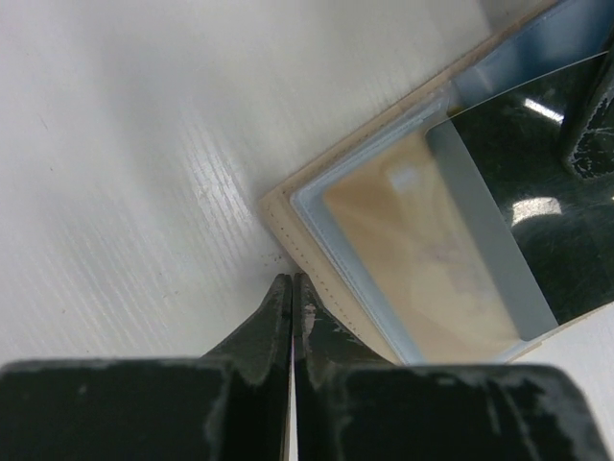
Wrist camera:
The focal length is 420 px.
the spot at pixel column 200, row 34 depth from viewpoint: 13.1cm
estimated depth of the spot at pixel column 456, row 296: 14.8cm
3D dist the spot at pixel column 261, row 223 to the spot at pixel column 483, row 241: 7.6cm
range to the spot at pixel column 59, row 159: 14.0cm
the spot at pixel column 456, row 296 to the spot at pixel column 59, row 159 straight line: 14.6cm
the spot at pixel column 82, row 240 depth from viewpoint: 14.6cm
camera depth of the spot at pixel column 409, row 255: 14.5cm
